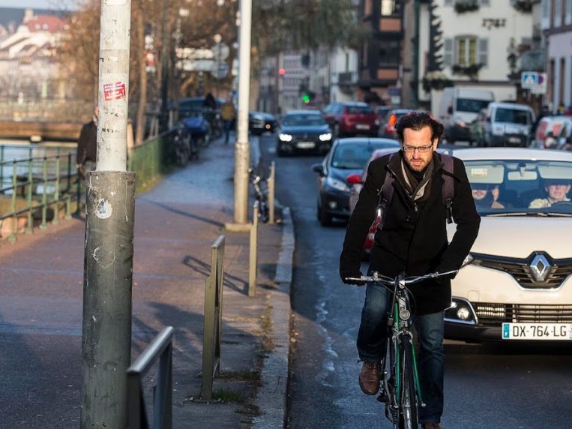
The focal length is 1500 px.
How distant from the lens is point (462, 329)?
10.6 metres

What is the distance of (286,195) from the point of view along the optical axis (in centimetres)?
3497

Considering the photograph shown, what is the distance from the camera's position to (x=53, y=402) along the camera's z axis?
857 cm

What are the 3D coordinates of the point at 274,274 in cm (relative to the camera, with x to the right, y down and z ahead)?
(-13, 69, 1715)

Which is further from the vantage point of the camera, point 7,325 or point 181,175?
point 181,175

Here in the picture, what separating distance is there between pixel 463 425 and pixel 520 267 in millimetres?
2020

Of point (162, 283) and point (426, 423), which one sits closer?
point (426, 423)

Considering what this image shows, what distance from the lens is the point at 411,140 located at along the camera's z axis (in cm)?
728

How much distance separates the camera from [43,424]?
7903 millimetres

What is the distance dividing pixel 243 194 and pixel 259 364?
13.1 meters

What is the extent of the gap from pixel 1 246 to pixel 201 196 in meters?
13.1

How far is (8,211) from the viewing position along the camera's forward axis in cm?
2248

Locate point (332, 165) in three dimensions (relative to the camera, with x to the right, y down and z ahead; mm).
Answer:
(819, -866, 26441)

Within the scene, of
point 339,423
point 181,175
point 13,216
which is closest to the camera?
point 339,423

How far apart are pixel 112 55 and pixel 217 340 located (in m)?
3.07

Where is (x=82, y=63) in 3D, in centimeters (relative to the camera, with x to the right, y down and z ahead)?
(-745, -555, 5546)

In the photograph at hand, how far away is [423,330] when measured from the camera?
7.51 meters

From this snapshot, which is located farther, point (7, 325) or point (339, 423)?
point (7, 325)

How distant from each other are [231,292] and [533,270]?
4.97 metres

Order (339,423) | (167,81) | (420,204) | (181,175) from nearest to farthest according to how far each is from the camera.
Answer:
(420,204) < (339,423) < (181,175) < (167,81)

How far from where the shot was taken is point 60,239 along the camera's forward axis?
2079cm

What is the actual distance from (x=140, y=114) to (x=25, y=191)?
24.9m

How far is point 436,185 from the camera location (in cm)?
738
